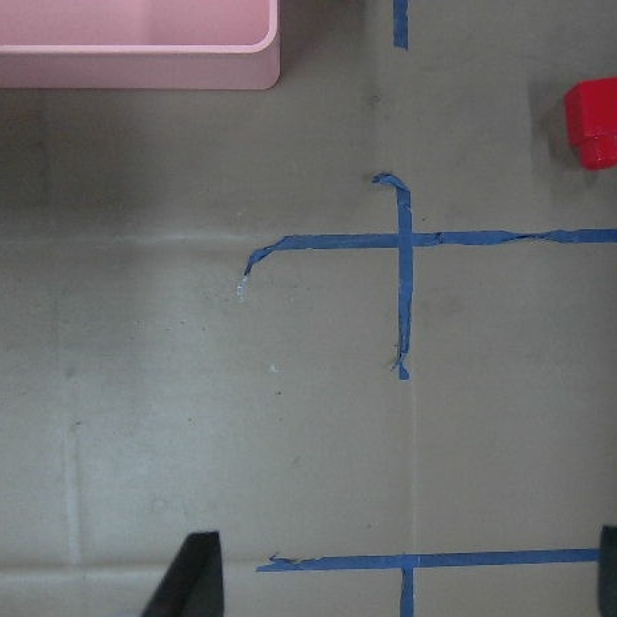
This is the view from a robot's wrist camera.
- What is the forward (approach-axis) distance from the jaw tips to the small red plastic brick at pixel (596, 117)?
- 0.274 meters
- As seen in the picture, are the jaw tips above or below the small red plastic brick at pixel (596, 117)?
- below
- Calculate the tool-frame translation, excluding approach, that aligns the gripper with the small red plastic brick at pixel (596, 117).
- 0.144 meters right and 0.163 meters up
